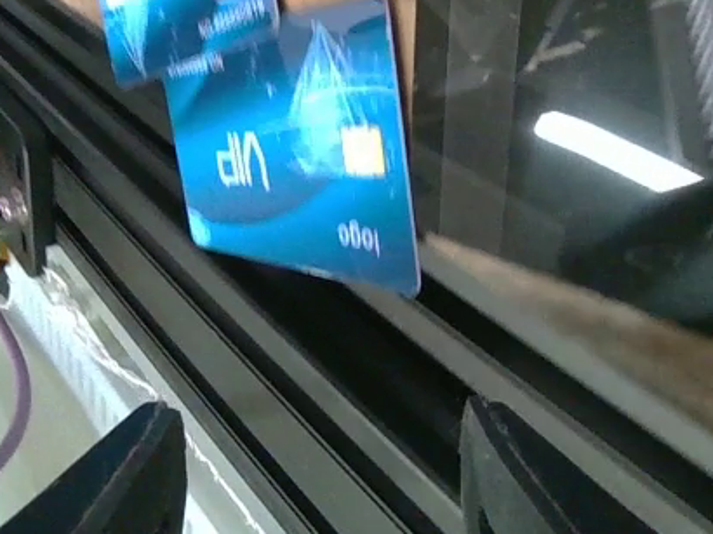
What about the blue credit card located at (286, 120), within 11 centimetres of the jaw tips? Yes.
